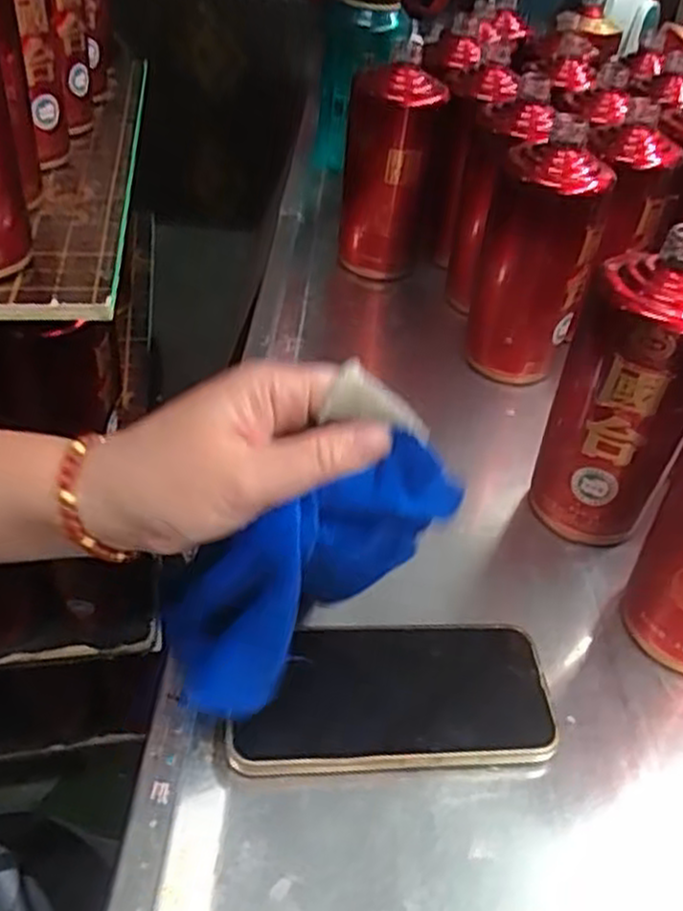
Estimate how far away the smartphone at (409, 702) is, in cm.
39.2
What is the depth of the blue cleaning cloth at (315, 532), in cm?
32.9
